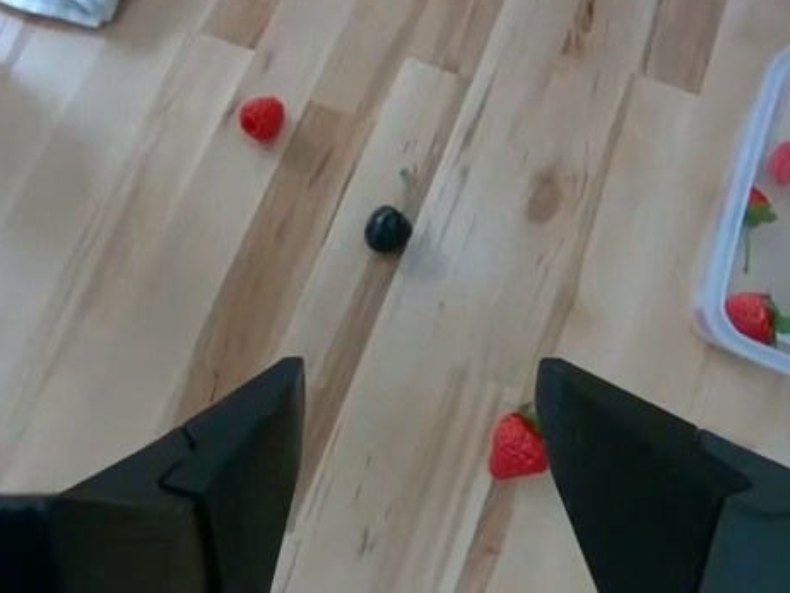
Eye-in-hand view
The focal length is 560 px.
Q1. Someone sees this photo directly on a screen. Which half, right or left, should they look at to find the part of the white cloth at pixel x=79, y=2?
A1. left

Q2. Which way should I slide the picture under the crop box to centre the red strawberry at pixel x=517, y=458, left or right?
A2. left

